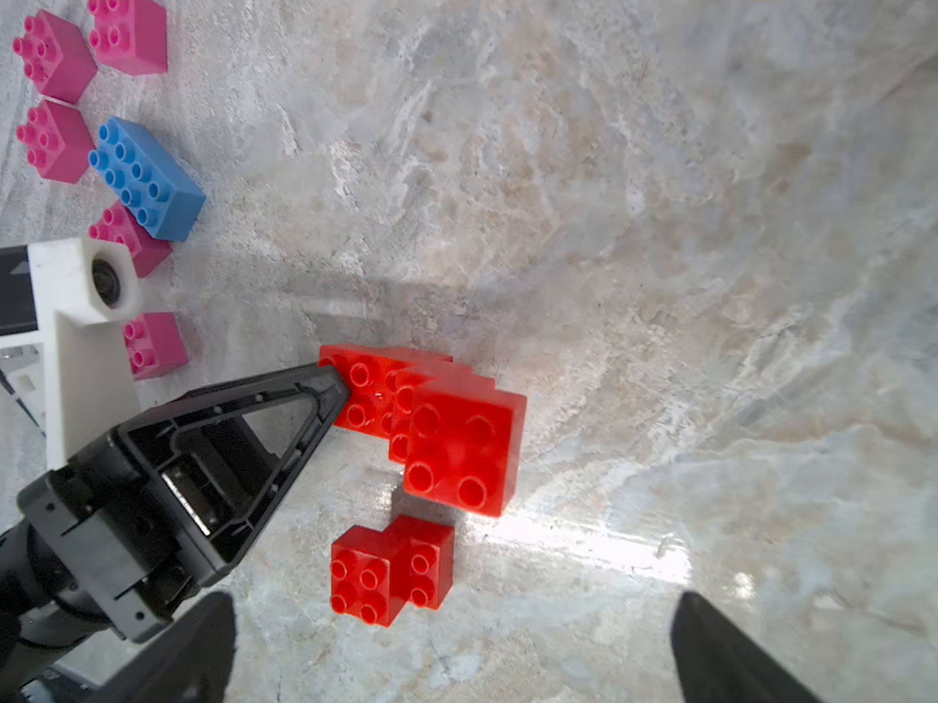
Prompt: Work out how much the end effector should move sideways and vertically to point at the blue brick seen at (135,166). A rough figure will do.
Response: left by 7 inches, then up by 3 inches

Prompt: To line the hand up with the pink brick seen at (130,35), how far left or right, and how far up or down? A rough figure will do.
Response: left by 7 inches, then up by 5 inches

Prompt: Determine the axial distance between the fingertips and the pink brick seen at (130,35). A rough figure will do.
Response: roughly 9 inches

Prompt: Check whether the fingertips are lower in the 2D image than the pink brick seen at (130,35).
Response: yes

